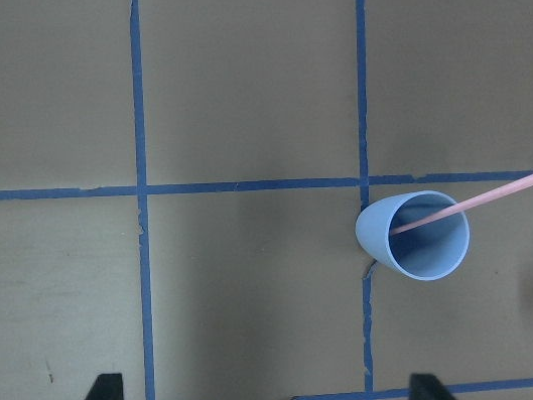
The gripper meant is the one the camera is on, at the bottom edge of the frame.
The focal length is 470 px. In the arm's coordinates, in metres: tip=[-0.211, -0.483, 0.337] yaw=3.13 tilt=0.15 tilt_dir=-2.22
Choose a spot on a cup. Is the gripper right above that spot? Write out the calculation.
Cup: pixel (411, 239)
Where the gripper would land: (212, 274)
Error right in the image: about 0.208 m
Error up in the image: about 0.033 m
Image right, in the arm's axes = (cos(yaw), sin(yaw)) = (cos(3.13), sin(3.13)) = (-1.000, 0.012)
Image up, in the arm's axes = (-sin(yaw), cos(yaw)) = (-0.012, -1.000)
Move = error right * image right + error up * image up = 0.208 * (-1.000, 0.012) + 0.033 * (-0.012, -1.000) = (-0.208, -0.031) m
Goal = tip + move = (-0.211, -0.483) + (-0.208, -0.031) = (-0.419, -0.514) m
Length of the move = sqrt((-0.208)^2 + (-0.031)^2) = 0.210 m
Lined up (within 0.02 m)? 0.210 >= 0.02, so no
